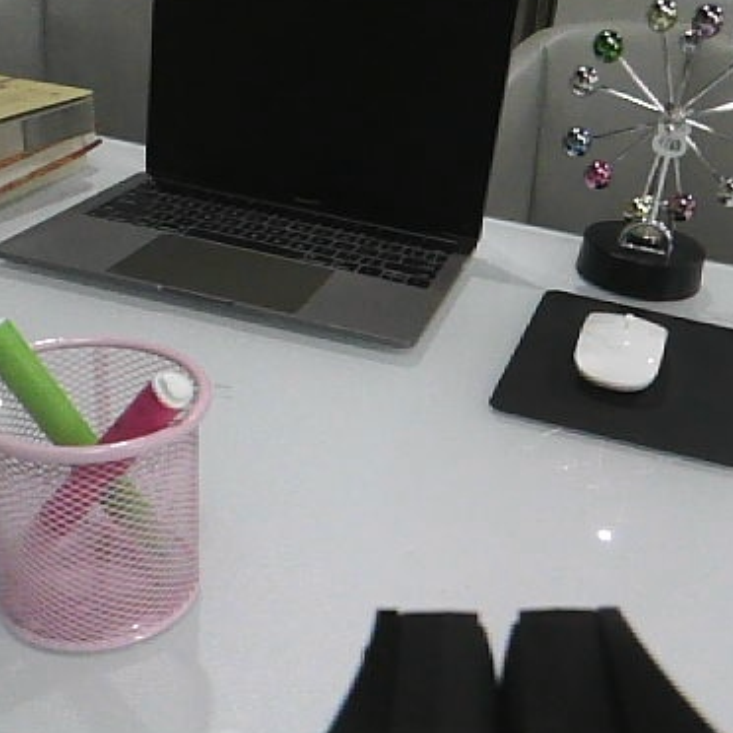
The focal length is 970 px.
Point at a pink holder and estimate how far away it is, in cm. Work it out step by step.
Position in the image: (97, 556)
Edges: (82, 339), (82, 651)
Apparent span = 651 - 339 = 312 px
True span ≈ 12.7 cm
Distance from the camera = focal length × true span / apparent span = 970 × 12.7 / 312 = 39.5 cm
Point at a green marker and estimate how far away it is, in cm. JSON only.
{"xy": [4, 349], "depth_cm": 37.1}
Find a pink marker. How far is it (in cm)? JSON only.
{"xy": [166, 395], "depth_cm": 34.8}
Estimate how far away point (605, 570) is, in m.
0.480
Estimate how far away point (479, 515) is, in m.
0.504
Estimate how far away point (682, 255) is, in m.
0.794
